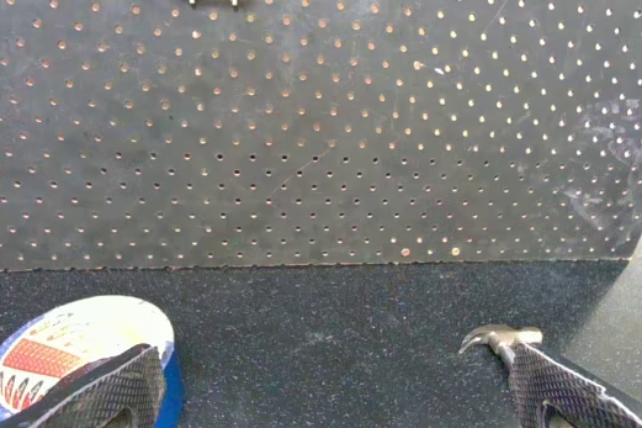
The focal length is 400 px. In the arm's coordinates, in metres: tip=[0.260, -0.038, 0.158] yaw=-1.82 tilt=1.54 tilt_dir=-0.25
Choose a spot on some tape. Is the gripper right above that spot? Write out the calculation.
Tape: at (69, 352)
Where the gripper would land: below the picture
Offset right in the picture ≈ -0.161 m
Offset up in the picture ≈ 0.105 m
Picture right, in the arm's axes = (cos(yaw), sin(yaw)) = (cos(-1.82), sin(-1.82)) = (-0.247, -0.969)
Picture up, in the arm's axes = (-sin(yaw), cos(yaw)) = (0.969, -0.247)
Move = offset right · picture right + offset up · picture up = -0.161 · (-0.247, -0.969) + 0.105 · (0.969, -0.247) = (0.142, 0.130) m
New position = tip + move = (0.260, -0.038) + (0.142, 0.130) = (0.402, 0.092) m
Length of the move = √(0.142² + 0.130²) = 0.193 m
Lined up (within 0.02 m)? 0.193 ≥ 0.02, so no
